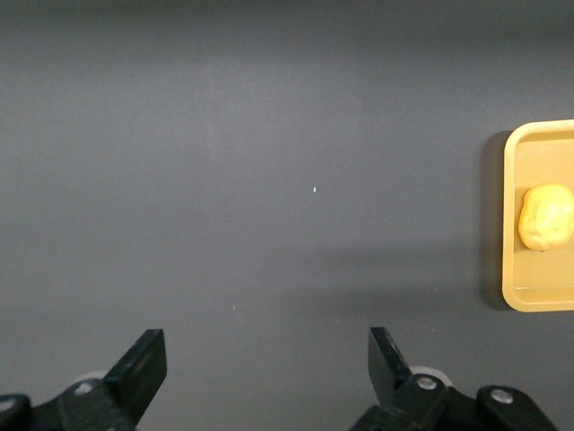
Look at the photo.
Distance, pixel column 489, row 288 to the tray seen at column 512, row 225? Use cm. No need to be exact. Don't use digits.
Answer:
Ten centimetres
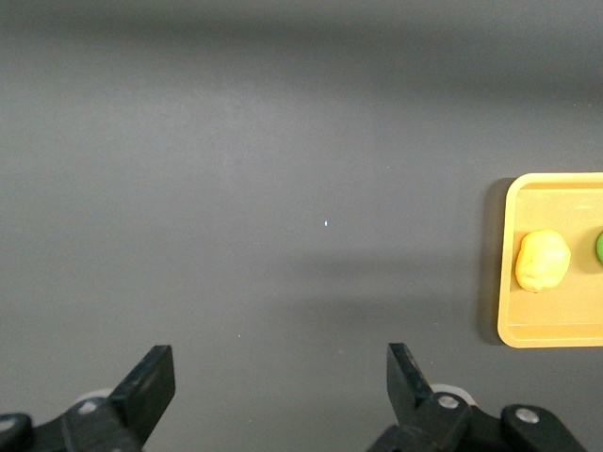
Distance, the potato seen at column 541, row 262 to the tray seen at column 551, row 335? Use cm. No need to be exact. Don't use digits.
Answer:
Fourteen centimetres
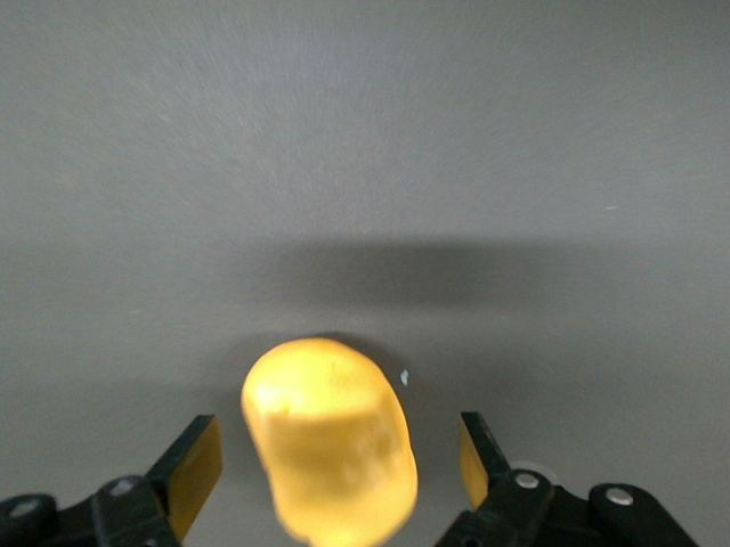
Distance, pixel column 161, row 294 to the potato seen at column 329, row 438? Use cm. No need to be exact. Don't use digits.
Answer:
Ten centimetres
